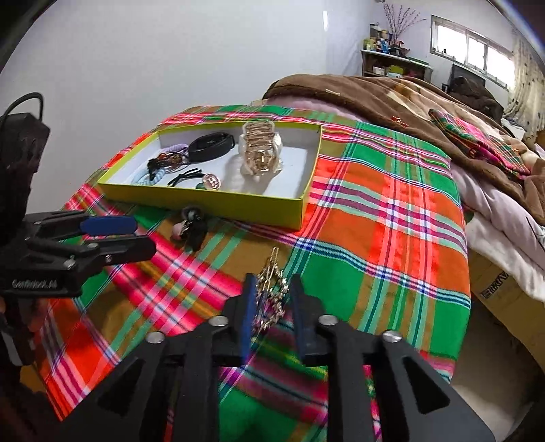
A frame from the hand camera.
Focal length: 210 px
Input: For point <161, 94> and point <228, 325>, whose distance to the camera is larger?
Output: Point <161, 94>
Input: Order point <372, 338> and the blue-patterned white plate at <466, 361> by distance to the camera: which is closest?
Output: Blue-patterned white plate not visible
